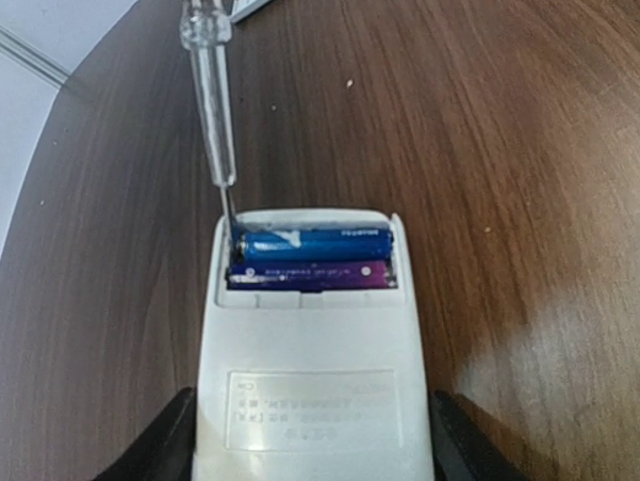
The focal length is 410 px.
how far is it the blue battery at (x=318, y=244) to the purple battery at (x=300, y=277)
[millimetres]
Answer:
11
Work out how far the blue battery at (x=318, y=244) is from the camera's viewpoint. [millimetres]
Answer:
112
Need to know how long the blue battery at (x=318, y=244) is before moving on. [millimetres]
Answer:
42
